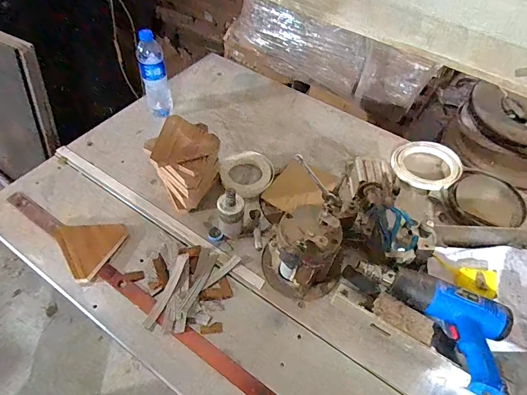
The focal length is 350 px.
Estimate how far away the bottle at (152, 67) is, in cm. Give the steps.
Opposite edges: (143, 28), (163, 118)
Real size ≈ 24.7 cm
Size in pixels = √((163 - 143)² + (118 - 28)²) = 92 px
Depth = focal length × real size / size in pixels = 350 × 24.7 / 92 = 94.0 cm
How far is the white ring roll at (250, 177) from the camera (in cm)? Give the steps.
Opposite edges: (219, 172), (275, 172)
Real size ≈ 14.2 cm
Size in pixels = 275 - 219 = 56 px
Depth = focal length × real size / size in pixels = 350 × 14.2 / 56 = 88.8 cm
